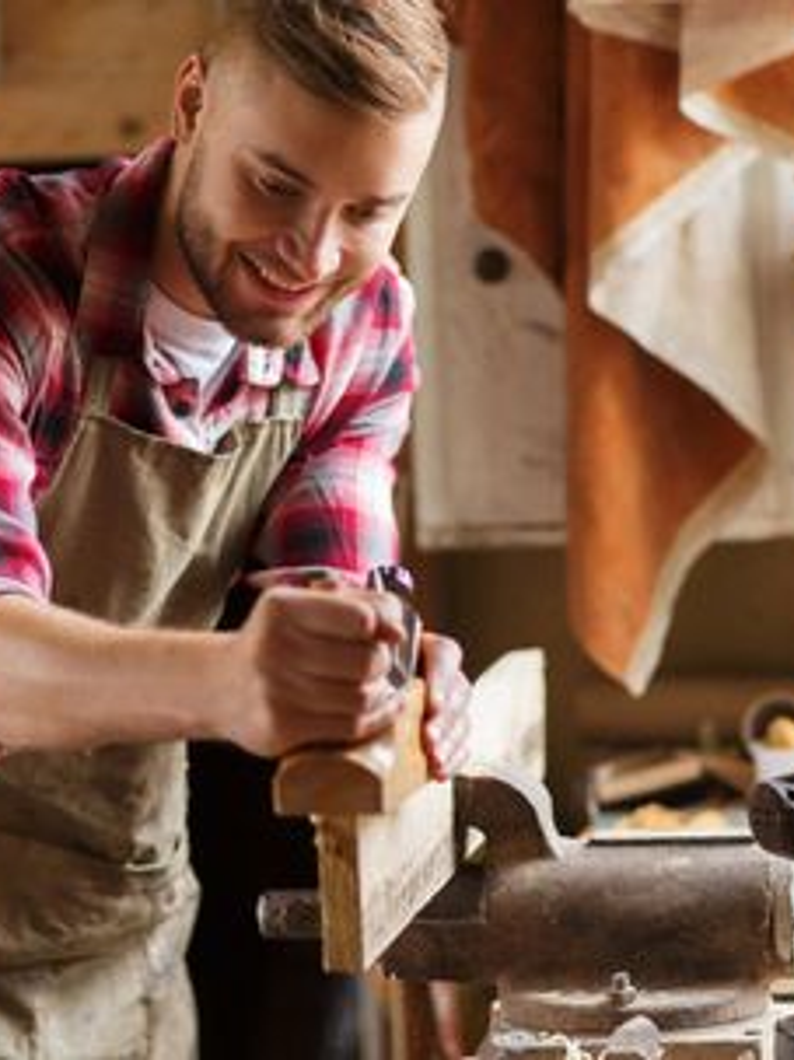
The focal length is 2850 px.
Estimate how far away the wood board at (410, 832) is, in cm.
193.8
